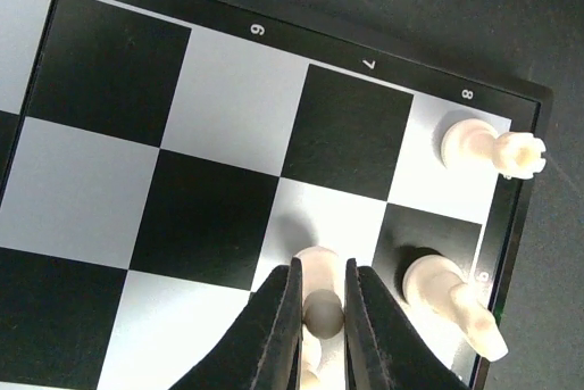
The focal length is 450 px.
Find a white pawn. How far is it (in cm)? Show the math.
Location: (435, 285)
Edges: (408, 268), (499, 331)
Size in pixels = sqrt((499 - 408)^2 + (331 - 268)^2) = 111 px
Real size ≈ 2.9 cm
Depth = focal length * real size / size in pixels = 450 * 2.9 / 111 = 11.8 cm
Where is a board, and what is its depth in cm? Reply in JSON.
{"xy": [163, 138], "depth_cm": 11.2}
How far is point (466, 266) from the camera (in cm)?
13.3
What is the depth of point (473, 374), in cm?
13.5
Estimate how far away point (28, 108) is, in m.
0.10
